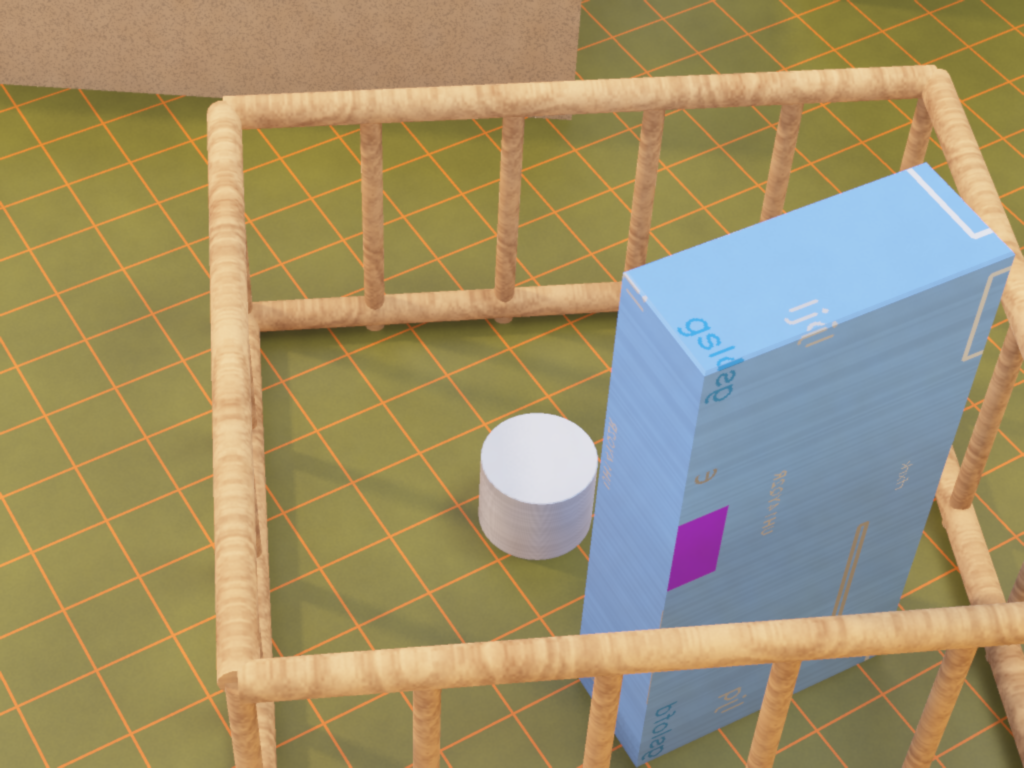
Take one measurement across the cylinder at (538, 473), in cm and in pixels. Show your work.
Physical size: about 4.9 cm
Edges: (533, 559), (542, 414)
Apparent size = sqrt((542 - 533)^2 + (559 - 414)^2) = 145 px
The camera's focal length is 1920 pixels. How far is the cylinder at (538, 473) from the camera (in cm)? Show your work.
Depth = focal length * physical size / apparent size = 1920 * 4.9 / 145 = 64.9 cm
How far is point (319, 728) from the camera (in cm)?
60.7
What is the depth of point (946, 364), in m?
0.517
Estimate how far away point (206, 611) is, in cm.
63.5
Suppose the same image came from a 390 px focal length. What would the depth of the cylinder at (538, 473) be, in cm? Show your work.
Depth = focal length * physical size / apparent size = 390 * 4.9 / 145 = 13.2 cm
